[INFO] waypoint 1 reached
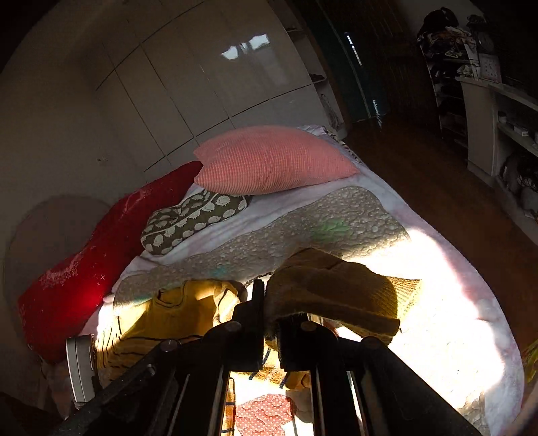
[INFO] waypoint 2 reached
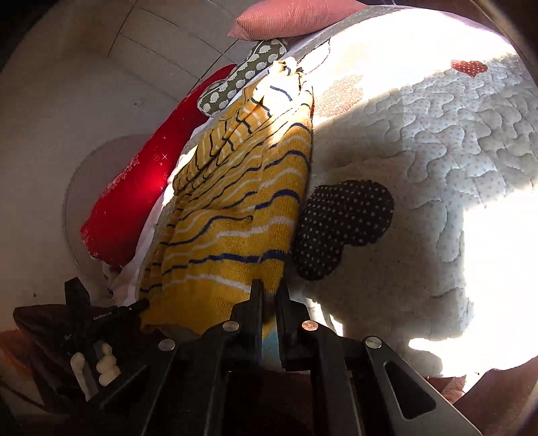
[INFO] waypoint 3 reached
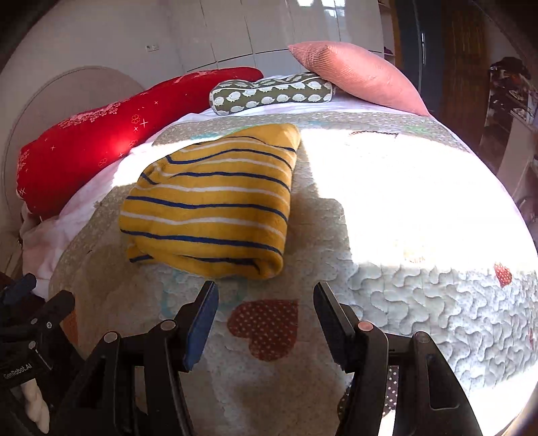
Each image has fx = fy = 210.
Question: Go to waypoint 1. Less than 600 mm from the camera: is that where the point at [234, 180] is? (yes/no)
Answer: Yes.

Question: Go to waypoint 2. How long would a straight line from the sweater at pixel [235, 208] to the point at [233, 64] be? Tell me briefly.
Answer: My estimate is 1557 mm.

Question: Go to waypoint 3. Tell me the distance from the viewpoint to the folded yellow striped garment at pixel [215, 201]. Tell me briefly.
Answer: Estimated at 196 mm.

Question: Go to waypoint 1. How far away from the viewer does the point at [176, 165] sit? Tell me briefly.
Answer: Roughly 2075 mm.

